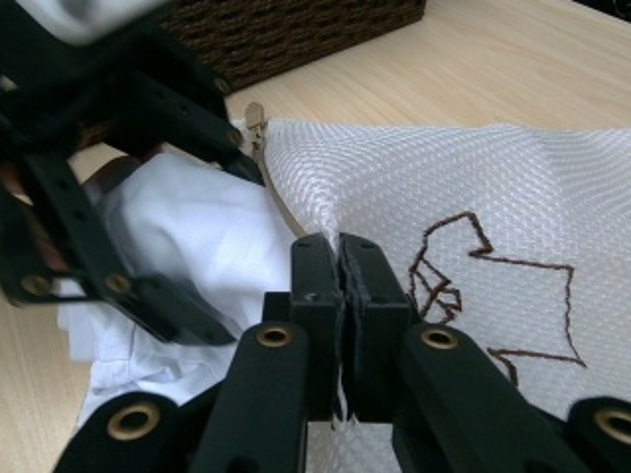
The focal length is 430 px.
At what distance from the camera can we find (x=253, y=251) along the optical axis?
0.13m

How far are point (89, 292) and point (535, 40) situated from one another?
39.5cm

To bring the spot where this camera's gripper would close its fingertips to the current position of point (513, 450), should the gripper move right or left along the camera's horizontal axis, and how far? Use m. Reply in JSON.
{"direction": "right", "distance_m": 0.020}

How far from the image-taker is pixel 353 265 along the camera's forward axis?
9.1 centimetres

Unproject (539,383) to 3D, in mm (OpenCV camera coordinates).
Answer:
(94, 62, 186)

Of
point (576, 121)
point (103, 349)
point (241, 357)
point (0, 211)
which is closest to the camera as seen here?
point (241, 357)

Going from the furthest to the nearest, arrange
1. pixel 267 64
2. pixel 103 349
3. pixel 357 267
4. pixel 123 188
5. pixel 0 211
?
pixel 267 64 → pixel 103 349 → pixel 123 188 → pixel 0 211 → pixel 357 267

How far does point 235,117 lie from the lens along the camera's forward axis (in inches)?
12.90

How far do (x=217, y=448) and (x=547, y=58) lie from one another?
39.9cm

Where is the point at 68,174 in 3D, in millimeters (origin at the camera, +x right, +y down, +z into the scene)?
(-77, -19, 129)

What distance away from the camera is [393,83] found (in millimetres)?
343

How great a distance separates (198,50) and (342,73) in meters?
0.12

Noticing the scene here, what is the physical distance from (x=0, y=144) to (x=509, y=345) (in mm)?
208

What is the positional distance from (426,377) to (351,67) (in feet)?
1.12

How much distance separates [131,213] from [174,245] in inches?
0.80

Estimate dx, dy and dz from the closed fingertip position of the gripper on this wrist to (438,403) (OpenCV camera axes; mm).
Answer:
(14, 16, -55)

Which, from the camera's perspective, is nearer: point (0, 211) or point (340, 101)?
point (0, 211)

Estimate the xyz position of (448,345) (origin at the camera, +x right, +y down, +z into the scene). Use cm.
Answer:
(2.1, 1.7, 6.9)

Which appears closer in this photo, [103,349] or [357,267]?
[357,267]

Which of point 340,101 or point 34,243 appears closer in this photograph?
point 34,243

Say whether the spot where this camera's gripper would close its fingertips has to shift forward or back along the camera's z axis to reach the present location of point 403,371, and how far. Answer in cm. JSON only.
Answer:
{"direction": "back", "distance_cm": 4.4}

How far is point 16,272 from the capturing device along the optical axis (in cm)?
11.8

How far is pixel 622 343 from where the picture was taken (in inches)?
7.96

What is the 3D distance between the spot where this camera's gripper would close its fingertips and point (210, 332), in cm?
5.1

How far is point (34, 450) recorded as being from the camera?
0.611ft

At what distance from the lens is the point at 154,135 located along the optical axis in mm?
164

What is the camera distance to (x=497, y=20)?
39.3 cm
